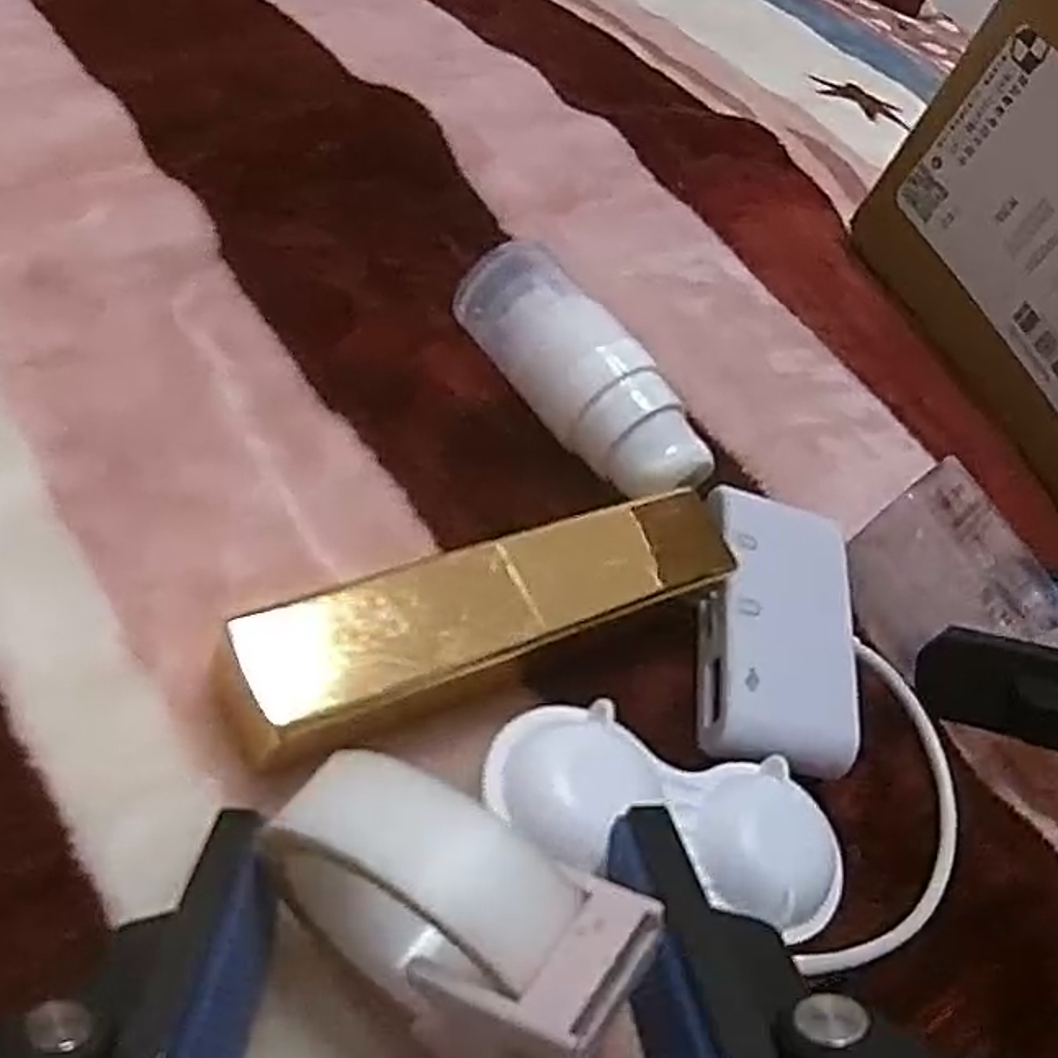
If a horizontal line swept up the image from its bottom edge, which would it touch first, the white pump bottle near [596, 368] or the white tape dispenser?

the white tape dispenser

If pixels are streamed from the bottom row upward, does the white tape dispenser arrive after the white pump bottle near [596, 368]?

no

